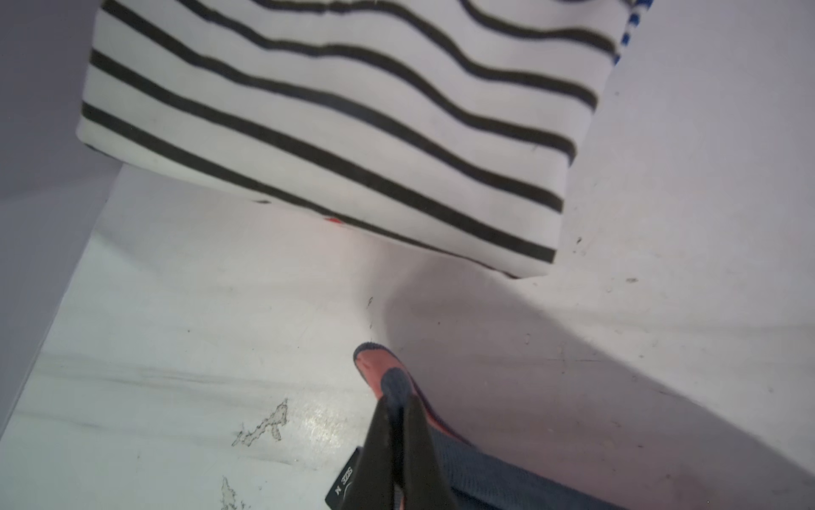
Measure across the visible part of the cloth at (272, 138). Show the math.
True size ≈ 19.5 cm
Edge pixels: (80, 138), (583, 138)
Size in pixels = 583 − 80 = 503 px
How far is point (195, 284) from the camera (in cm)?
19.6
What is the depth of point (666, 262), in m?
0.16
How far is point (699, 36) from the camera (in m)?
0.16
